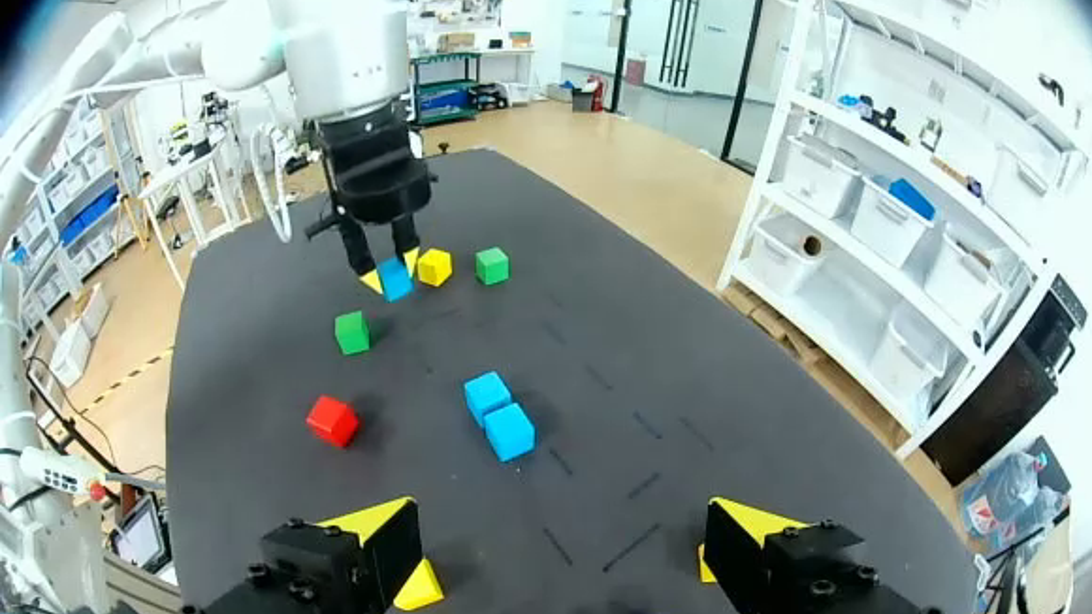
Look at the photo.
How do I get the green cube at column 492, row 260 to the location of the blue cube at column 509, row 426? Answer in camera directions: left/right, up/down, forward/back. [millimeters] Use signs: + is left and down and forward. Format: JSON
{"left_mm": -46, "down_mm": 168, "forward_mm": -142}

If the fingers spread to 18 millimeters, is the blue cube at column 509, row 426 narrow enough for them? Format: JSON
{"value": false}

